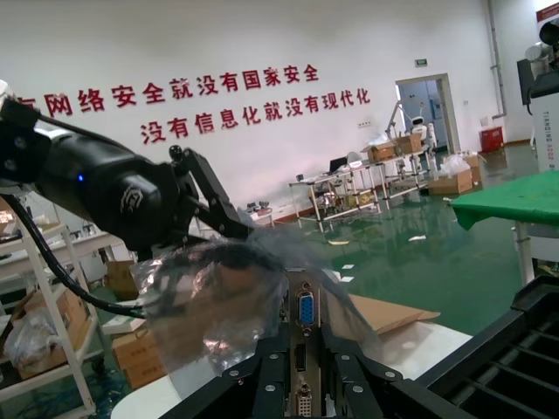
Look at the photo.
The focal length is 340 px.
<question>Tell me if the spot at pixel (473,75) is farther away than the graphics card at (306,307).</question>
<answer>Yes</answer>
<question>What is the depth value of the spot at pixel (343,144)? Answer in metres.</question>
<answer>Around 5.73 meters.</answer>
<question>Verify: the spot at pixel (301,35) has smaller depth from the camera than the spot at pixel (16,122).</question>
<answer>No</answer>
